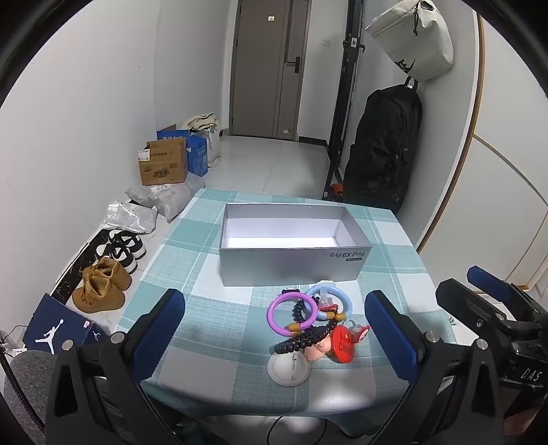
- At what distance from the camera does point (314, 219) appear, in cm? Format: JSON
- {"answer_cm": 31.9}
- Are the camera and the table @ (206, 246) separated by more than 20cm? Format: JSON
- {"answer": true}
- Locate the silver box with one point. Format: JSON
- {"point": [295, 269]}
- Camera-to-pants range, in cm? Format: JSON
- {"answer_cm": null}
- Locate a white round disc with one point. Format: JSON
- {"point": [288, 369]}
